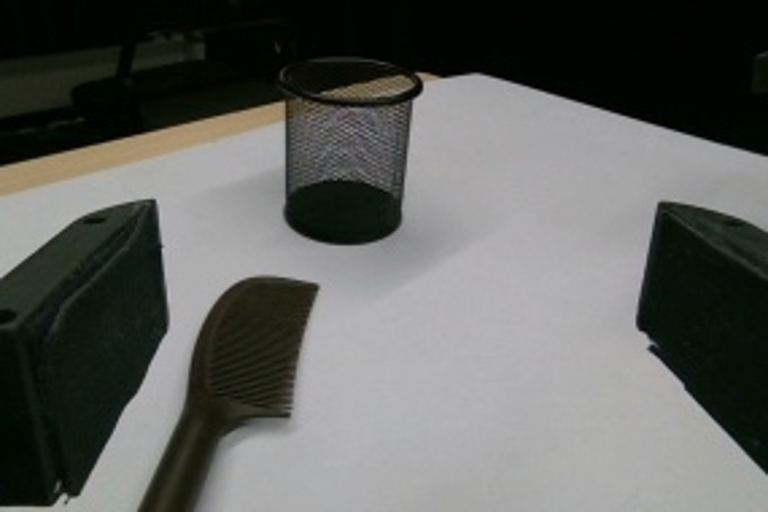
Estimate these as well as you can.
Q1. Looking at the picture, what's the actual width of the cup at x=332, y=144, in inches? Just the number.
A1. 2.9

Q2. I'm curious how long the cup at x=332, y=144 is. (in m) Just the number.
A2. 0.130

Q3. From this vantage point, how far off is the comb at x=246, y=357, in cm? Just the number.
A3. 28.0

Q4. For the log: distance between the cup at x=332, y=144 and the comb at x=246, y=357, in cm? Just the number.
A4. 13.8

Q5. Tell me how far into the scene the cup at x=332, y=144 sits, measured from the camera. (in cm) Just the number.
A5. 35.1

